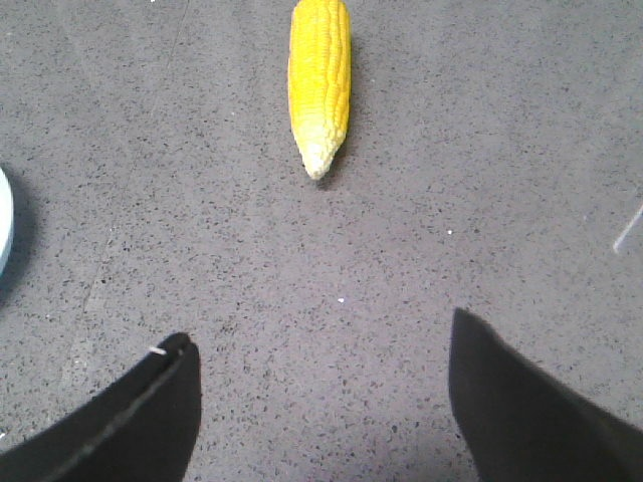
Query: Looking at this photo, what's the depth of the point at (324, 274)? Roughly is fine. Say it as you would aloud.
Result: Thirty centimetres.
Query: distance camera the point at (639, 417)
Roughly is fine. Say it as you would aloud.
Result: Twenty-five centimetres.
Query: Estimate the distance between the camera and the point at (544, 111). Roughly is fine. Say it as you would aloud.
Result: Thirty-nine centimetres.
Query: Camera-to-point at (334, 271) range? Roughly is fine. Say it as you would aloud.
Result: Thirty centimetres.
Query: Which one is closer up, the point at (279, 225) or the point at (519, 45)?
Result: The point at (279, 225).
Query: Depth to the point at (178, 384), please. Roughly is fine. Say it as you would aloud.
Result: Ten centimetres.
